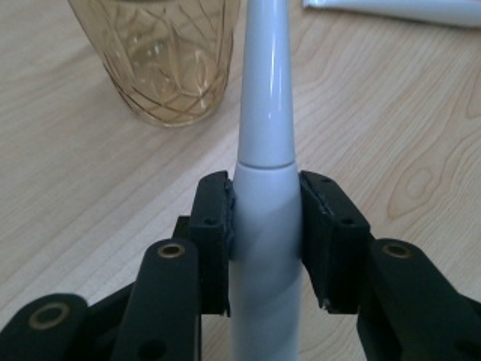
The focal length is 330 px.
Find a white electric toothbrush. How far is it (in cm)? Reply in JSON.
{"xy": [266, 247], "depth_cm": 9.2}
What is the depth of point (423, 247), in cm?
19.3
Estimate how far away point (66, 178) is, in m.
0.19
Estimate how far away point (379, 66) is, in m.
0.23
